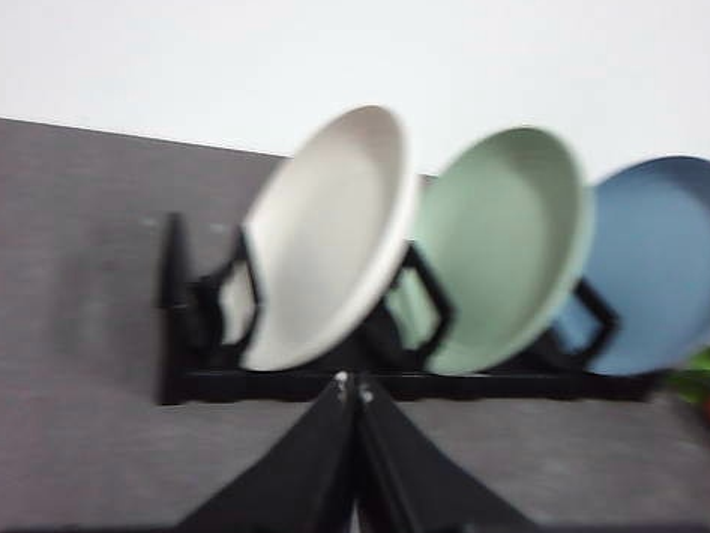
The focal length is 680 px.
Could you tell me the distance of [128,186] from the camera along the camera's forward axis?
0.67 metres

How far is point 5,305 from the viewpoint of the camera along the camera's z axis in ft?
1.57

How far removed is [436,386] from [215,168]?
1.245 feet

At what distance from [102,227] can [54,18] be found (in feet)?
0.82

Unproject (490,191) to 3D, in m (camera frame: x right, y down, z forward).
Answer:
(0.110, -0.061, 0.553)

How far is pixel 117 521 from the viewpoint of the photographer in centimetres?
36.1

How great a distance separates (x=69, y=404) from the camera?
1.374ft

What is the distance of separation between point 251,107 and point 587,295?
0.44 m

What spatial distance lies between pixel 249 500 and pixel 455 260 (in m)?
0.48

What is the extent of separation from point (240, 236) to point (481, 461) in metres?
0.23

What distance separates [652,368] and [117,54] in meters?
0.60

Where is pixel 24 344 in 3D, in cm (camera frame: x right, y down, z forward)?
(-21.8, 5.1, 45.2)

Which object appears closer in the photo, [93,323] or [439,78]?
[93,323]

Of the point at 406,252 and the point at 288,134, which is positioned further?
the point at 288,134

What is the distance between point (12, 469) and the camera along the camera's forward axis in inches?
14.60

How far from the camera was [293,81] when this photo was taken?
79.0 centimetres

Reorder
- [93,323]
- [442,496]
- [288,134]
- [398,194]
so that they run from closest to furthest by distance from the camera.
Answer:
[442,496], [398,194], [93,323], [288,134]

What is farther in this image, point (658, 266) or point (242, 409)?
point (658, 266)

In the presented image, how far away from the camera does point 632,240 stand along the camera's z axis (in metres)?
0.60

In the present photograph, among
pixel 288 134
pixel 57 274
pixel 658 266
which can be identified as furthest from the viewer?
pixel 288 134

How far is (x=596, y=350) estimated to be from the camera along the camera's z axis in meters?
0.54

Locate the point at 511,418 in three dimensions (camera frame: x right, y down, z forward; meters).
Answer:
(0.118, 0.115, 0.519)

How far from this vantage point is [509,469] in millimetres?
471
